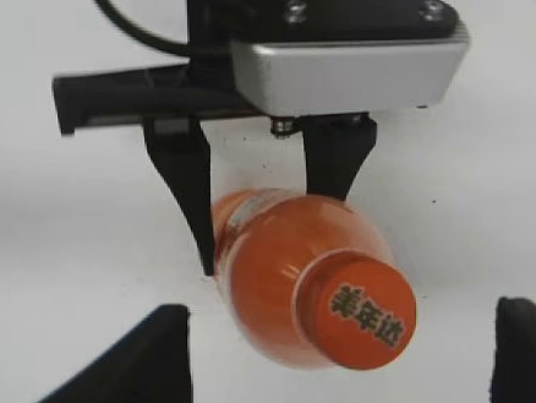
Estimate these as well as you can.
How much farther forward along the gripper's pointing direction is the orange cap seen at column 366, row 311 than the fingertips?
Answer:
Approximately 31 mm.
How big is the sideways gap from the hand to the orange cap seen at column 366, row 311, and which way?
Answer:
6 mm to the right.
